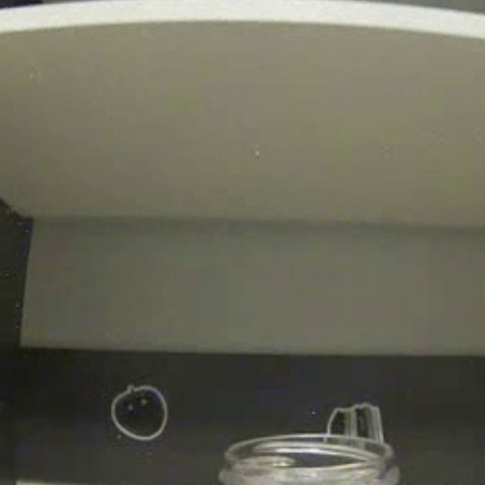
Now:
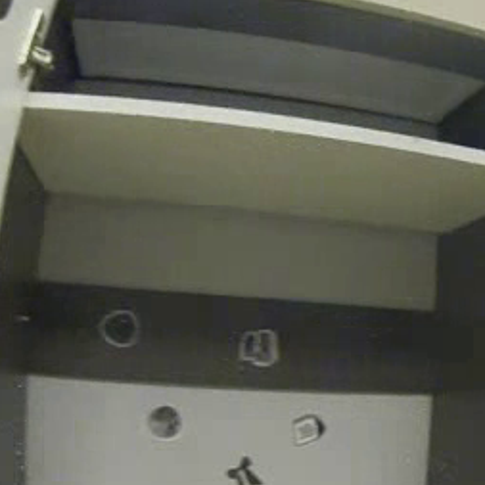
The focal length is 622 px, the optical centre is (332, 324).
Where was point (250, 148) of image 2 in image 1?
[292, 83]
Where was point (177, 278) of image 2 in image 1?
[219, 329]
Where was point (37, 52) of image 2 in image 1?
out of view
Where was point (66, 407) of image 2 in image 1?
out of view
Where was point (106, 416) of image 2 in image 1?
out of view
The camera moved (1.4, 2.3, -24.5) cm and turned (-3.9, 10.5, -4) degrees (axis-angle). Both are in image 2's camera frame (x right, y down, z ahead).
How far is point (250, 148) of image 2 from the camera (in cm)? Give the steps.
In image 1: (292, 83)
Lens distortion: too large to triangulate
Depth ~ 48.1 cm
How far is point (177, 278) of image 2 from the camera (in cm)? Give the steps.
In image 1: (219, 329)
Lens distortion: too large to triangulate
Depth ~ 64.3 cm
